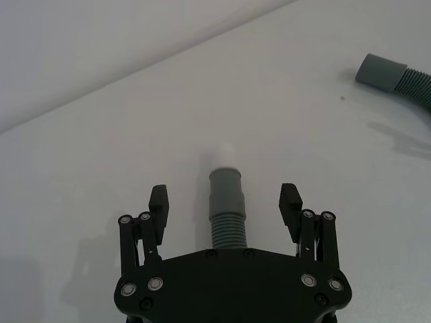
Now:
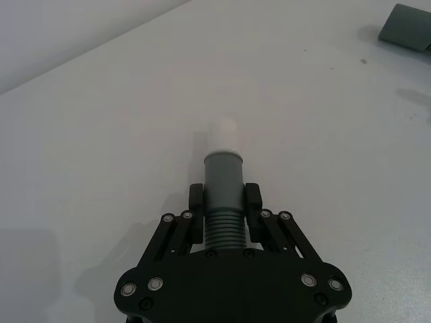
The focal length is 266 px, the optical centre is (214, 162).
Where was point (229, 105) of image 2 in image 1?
[229, 134]
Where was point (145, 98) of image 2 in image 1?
[160, 127]
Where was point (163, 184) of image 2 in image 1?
[173, 196]
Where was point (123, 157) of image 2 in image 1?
[141, 174]
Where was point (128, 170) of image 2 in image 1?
[145, 185]
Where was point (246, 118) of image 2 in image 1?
[242, 144]
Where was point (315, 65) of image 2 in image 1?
[301, 102]
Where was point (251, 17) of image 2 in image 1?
[248, 61]
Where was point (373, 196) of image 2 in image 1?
[346, 211]
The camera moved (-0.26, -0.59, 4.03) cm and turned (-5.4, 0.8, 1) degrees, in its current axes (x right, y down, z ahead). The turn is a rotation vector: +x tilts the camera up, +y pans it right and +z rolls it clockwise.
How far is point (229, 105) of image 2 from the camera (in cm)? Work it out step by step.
Match in image 1: (229, 134)
Lens distortion: small
Corrected for the turn = (229, 134) rotated by (5.4, -0.8, -1) degrees = (225, 108)
Parallax in x = 225 - 229 = -4 px, too small to triangulate
Estimated depth ≈ 19.8 cm
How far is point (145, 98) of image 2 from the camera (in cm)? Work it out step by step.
Match in image 1: (160, 127)
Lens distortion: small
Corrected for the turn = (160, 127) rotated by (5.4, -0.8, -1) degrees = (154, 102)
Parallax in x = 154 - 145 = 9 px, too small to triangulate
Estimated depth ≈ 19.2 cm
